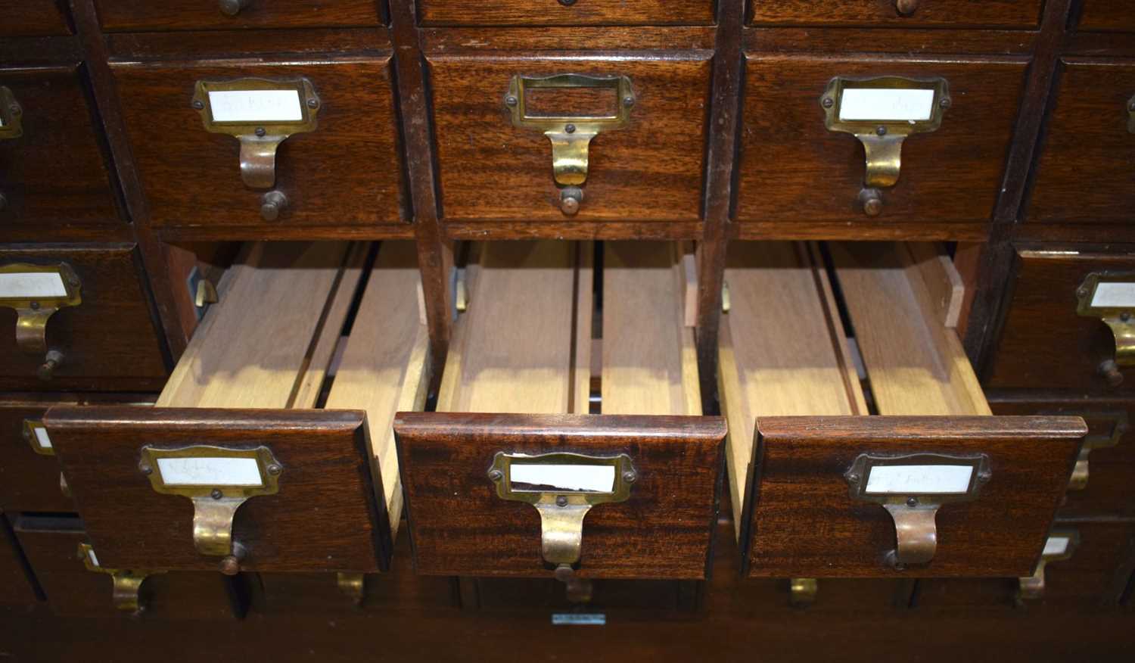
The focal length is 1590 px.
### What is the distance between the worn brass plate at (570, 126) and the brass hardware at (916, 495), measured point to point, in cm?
25.4

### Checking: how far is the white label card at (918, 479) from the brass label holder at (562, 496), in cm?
17.4

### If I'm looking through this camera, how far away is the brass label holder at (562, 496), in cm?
78.4

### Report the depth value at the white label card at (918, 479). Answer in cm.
77.4

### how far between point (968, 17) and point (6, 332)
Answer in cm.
55.2

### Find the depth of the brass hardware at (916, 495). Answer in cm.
78.0

